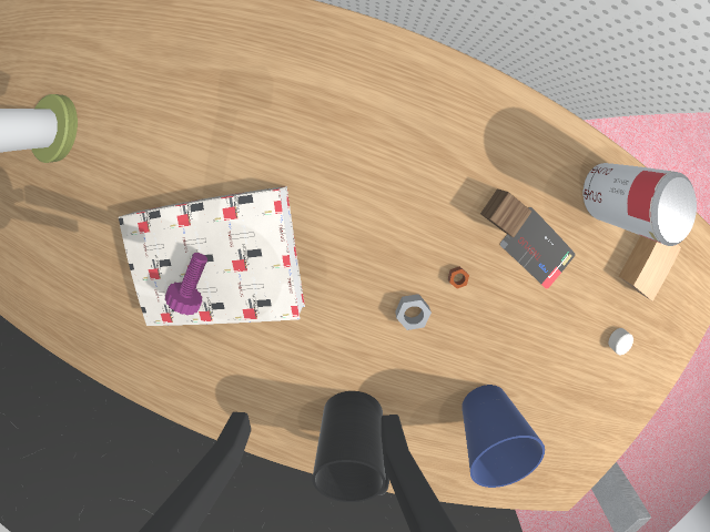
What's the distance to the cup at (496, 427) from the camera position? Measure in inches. 12.8
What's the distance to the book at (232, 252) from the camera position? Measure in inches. 13.2
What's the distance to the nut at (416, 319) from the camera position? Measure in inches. 14.8
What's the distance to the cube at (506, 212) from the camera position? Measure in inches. 12.3
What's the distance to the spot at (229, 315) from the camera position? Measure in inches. 14.0
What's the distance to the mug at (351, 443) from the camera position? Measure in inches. 13.0
